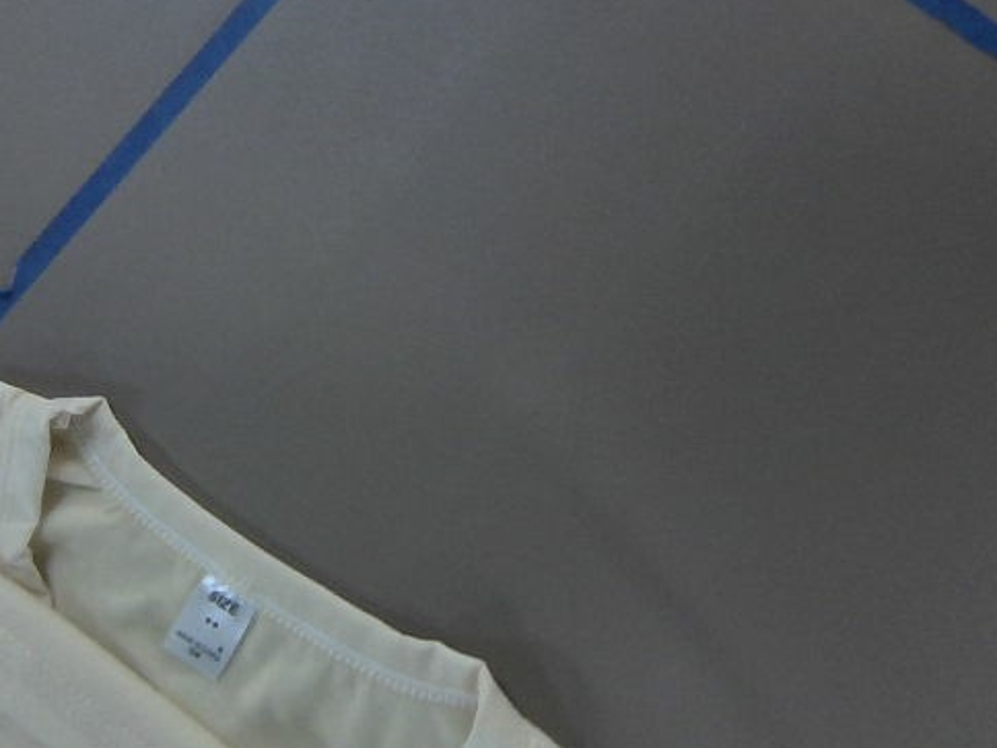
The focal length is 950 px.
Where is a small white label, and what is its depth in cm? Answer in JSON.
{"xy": [204, 637], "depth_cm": 29.6}
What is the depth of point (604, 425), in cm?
28.8
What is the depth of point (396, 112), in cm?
31.4
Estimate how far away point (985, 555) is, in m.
0.27
